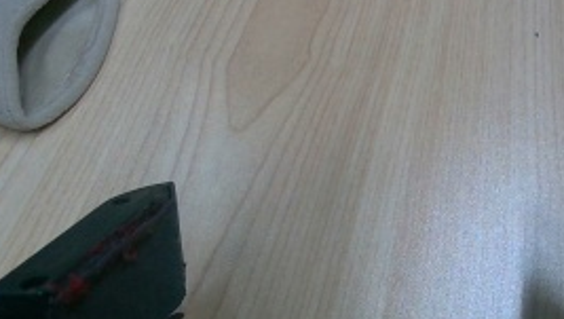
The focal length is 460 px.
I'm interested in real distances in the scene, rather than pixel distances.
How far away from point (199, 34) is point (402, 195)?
8.2 centimetres

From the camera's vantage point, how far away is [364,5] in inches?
6.03

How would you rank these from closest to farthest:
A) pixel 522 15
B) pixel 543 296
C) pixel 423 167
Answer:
pixel 543 296, pixel 423 167, pixel 522 15

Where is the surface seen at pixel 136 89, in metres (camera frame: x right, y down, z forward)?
(-0.041, -0.020, 0.140)

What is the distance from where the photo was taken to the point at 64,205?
0.12m

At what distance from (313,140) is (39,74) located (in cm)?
8.1

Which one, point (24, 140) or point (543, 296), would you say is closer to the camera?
point (543, 296)

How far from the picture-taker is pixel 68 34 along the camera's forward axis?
15.2 centimetres

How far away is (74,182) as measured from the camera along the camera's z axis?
4.85 inches

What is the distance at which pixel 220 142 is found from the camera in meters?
0.13

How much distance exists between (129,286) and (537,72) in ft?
0.41

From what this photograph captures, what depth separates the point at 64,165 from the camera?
127 millimetres

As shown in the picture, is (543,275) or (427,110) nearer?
(543,275)

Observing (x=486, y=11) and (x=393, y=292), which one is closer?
(x=393, y=292)

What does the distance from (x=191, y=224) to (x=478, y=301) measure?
0.229 ft

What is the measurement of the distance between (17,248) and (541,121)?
5.44 inches

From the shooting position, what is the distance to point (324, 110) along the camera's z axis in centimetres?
13.0

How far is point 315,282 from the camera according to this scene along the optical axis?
10.3 cm

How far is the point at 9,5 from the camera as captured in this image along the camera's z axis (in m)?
0.15

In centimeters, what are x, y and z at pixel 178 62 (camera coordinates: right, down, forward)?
(-3.0, -2.9, 14.4)

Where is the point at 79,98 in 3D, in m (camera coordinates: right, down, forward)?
(-0.056, -0.017, 0.139)

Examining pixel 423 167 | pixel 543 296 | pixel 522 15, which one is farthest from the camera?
pixel 522 15

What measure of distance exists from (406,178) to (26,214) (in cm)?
9.4
